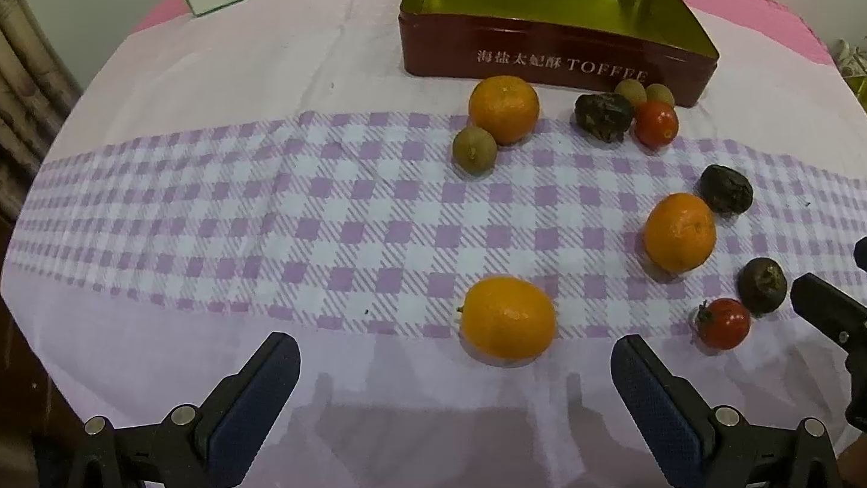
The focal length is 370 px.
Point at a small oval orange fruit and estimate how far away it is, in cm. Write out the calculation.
Location: (507, 315)
Opposite edges: (461, 317), (555, 317)
Size in pixels = 555 - 461 = 94 px
True size ≈ 3.9 cm
Distance from the camera = focal length * true size / size in pixels = 370 * 3.9 / 94 = 15.4 cm
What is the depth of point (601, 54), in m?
0.210
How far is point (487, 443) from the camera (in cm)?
14.1
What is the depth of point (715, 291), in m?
0.171
